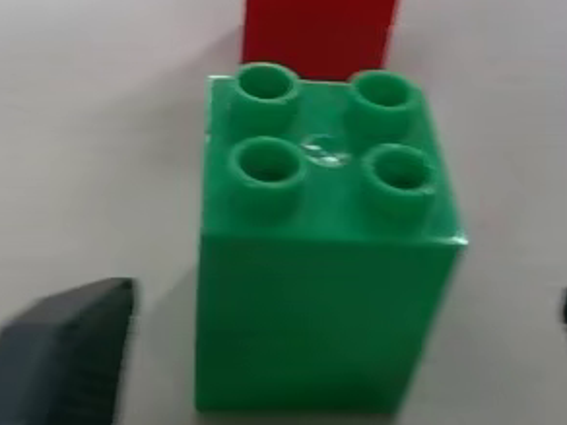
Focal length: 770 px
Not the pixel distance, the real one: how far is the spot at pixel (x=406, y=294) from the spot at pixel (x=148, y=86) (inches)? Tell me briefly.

distance from the spot at pixel (x=406, y=294) to the spot at pixel (x=148, y=86) is roughly 3.7 inches

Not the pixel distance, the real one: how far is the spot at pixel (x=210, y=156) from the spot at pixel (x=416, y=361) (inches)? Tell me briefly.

distance from the spot at pixel (x=210, y=156) to the spot at pixel (x=416, y=361) is roughly 1.6 inches

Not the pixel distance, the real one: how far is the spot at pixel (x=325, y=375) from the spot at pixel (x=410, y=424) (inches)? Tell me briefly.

distance from the spot at pixel (x=325, y=375) to the spot at pixel (x=410, y=424) is roughly 0.6 inches

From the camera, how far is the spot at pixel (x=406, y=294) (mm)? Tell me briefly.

The distance from the camera to the spot at pixel (x=406, y=294) is 98 millimetres.

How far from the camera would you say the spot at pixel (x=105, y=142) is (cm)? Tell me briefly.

Seen from the camera, the spot at pixel (x=105, y=142) lies at a depth of 15.6 centimetres.

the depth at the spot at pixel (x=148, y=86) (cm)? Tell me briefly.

From where the picture was taken, the spot at pixel (x=148, y=86) is about 17.0 centimetres away.

